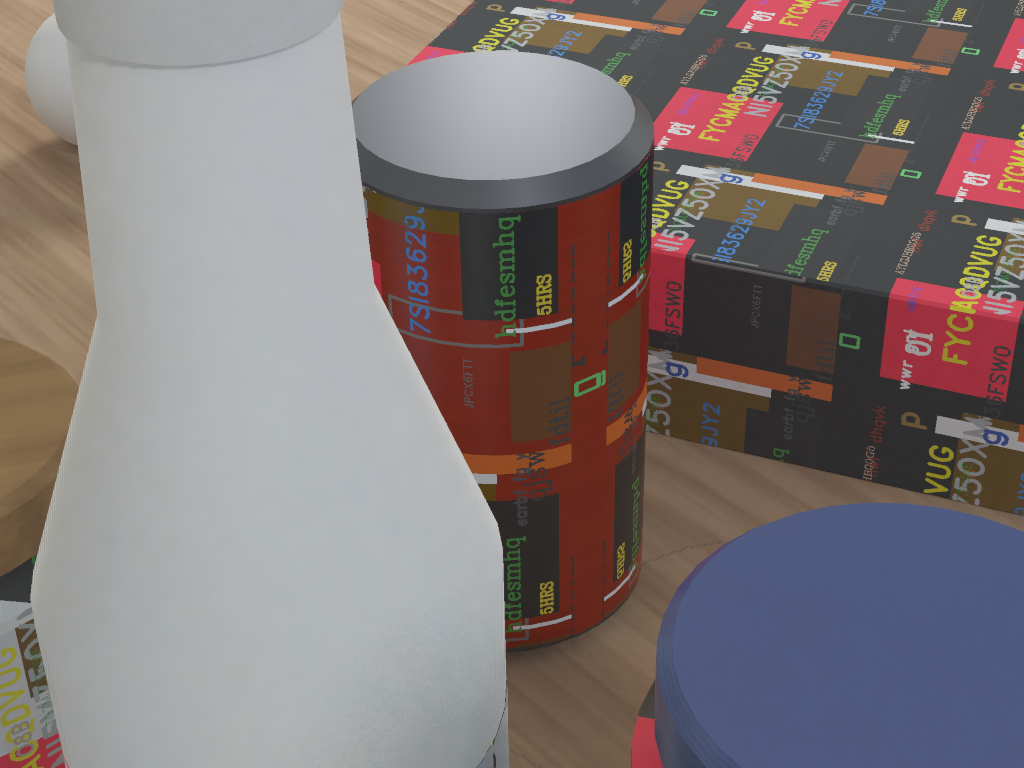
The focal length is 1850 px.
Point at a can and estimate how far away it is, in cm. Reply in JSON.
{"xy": [525, 305], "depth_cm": 36.4}
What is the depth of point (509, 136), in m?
0.366
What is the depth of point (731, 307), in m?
0.457
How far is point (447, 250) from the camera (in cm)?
35.7
